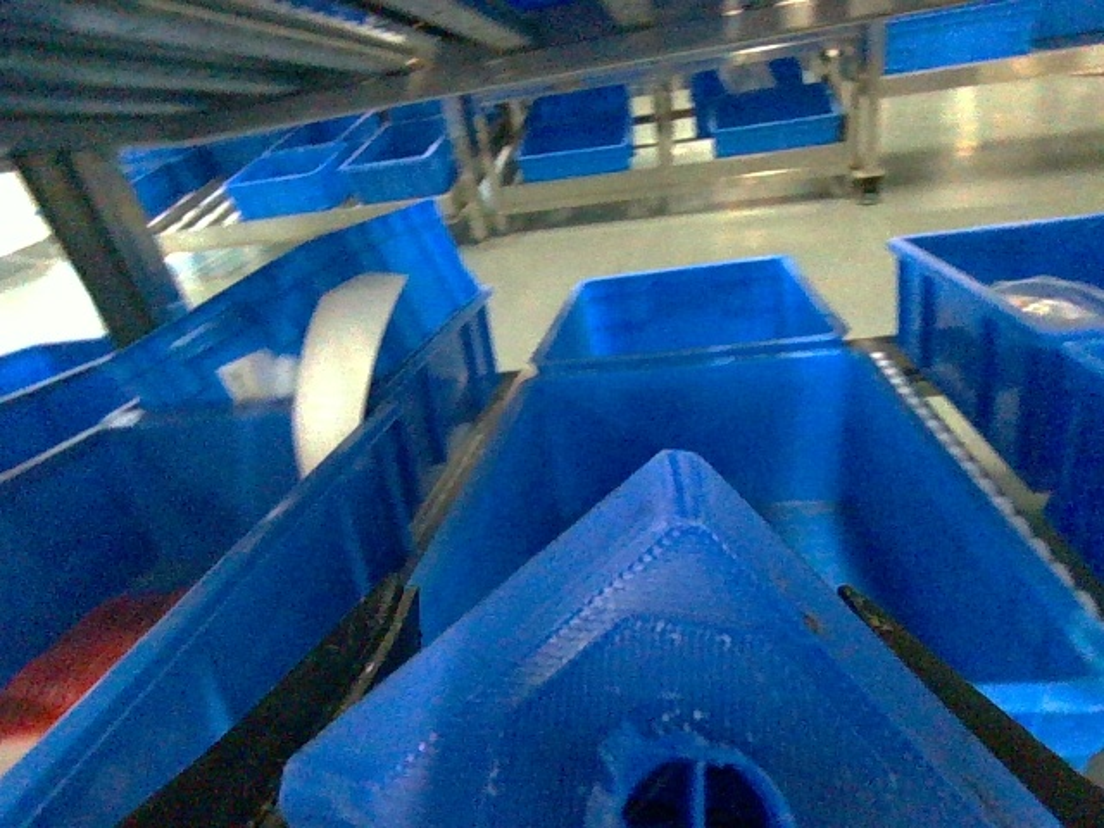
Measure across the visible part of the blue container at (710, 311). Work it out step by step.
True span: about 31.7 cm
Edge pixels: (549, 332), (818, 298)
Apparent span = sqrt((818 - 549)^2 + (332 - 298)^2) = 271 px
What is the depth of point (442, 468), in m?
0.862
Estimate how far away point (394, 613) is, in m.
0.086
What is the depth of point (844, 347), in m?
0.640
